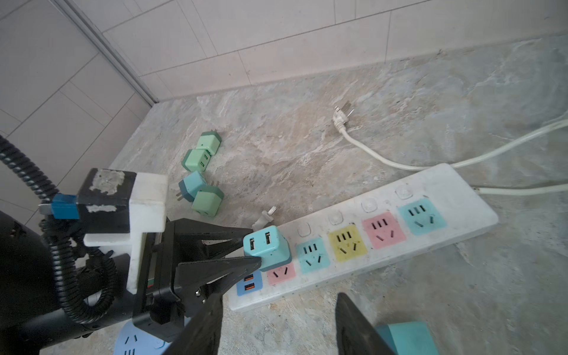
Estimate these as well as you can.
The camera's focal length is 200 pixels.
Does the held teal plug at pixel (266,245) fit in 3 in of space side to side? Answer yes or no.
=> Yes.
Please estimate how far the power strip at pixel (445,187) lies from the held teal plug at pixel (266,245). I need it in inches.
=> Roughly 8.4 in.
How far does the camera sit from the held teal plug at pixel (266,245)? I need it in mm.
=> Roughly 205 mm.
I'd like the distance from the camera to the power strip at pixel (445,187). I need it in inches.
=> Roughly 9.0 in.
